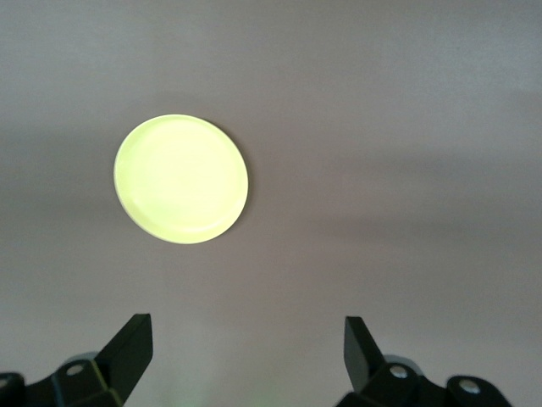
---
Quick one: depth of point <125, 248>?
0.51 meters
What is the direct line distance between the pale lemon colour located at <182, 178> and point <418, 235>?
0.36 meters
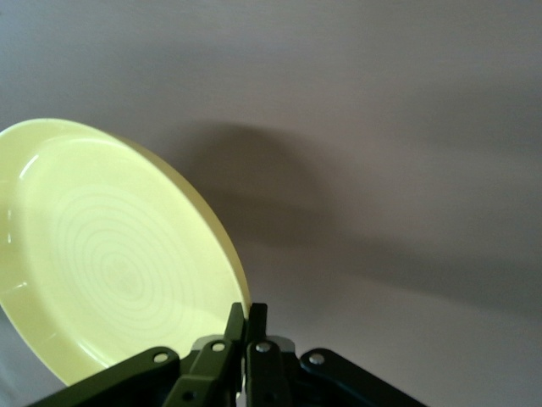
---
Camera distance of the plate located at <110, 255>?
0.19 meters
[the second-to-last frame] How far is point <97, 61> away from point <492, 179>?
0.56 meters
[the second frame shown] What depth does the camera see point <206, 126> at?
0.23 meters
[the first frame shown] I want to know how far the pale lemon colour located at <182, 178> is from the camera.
0.47 meters
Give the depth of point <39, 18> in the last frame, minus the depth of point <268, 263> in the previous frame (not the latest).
-0.28 meters
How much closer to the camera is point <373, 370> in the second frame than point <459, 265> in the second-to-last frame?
0.25 meters
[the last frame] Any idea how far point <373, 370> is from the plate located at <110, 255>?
0.22 meters
